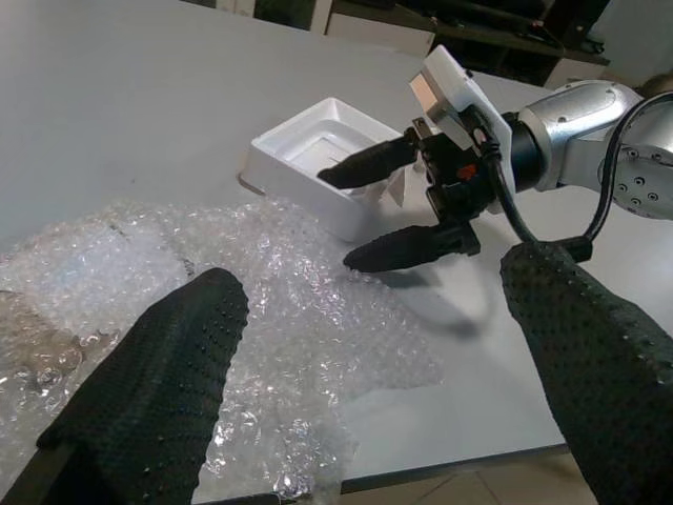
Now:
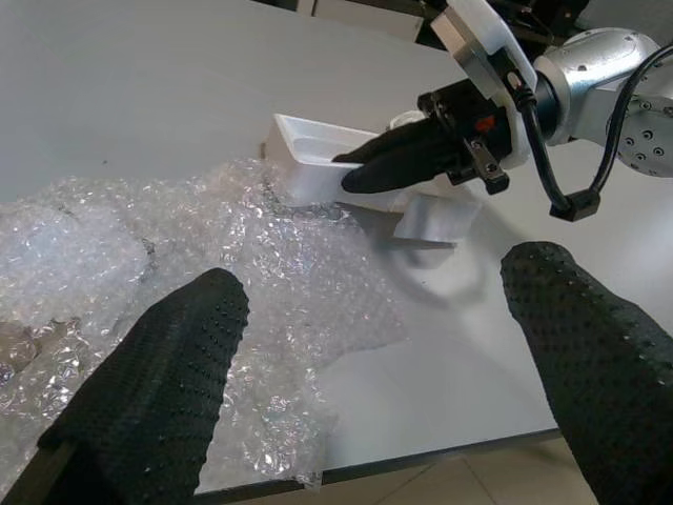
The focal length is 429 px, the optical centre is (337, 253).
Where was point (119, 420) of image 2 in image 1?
on the gripper
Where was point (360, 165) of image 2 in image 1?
moved
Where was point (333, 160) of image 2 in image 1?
moved
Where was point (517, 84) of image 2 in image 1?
moved
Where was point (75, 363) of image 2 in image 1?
hidden
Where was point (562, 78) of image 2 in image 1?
moved
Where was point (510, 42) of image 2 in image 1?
moved
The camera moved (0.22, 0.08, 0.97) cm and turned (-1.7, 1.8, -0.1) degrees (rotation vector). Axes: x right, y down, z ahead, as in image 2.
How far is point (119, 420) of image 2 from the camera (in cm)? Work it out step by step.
Match in image 1: it moves with the camera, so can't triangulate
Depth by eye ~ 5.7 cm
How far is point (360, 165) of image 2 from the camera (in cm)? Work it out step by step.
Match in image 1: it moved, so can't triangulate
Depth by eye ~ 28.1 cm
